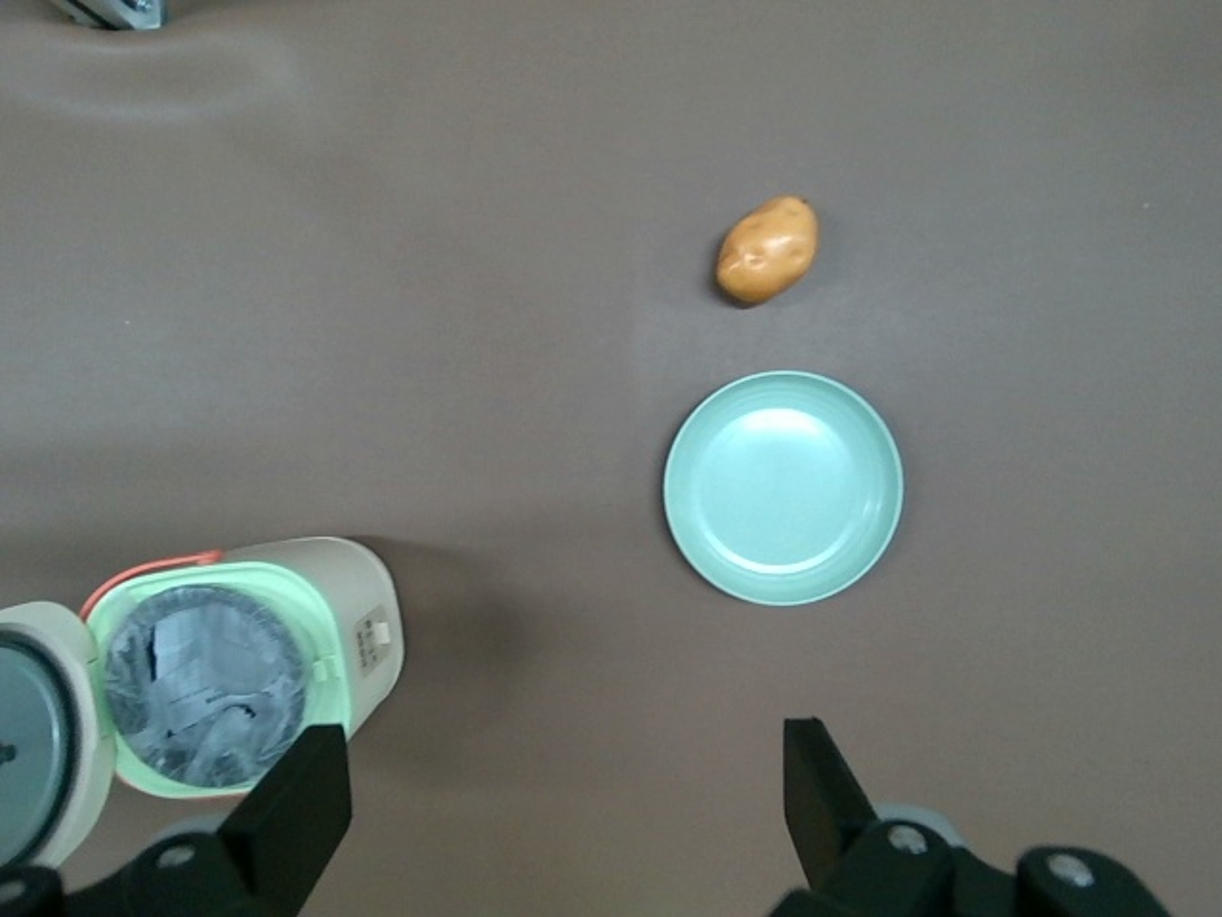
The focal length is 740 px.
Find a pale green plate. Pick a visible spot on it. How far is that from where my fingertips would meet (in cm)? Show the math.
Where the fingertips would meet: at (573, 712), depth ≈ 15.5 cm
Pale green plate: at (783, 486), depth ≈ 63.1 cm
Forward = object depth - fingertip depth = 63.1 - 15.5 = 47.6 cm
Right of the fingertips ≈ 15.0 cm
Down from the fingertips ≈ -3.1 cm
Total distance = sqrt(forward^2 + right^2 + down^2) = sqrt(47.6^2 + 15.0^2 + (-3.1)^2) = 50.0 cm
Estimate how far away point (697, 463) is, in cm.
63.0
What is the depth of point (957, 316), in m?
0.626
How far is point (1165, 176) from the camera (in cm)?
61.2
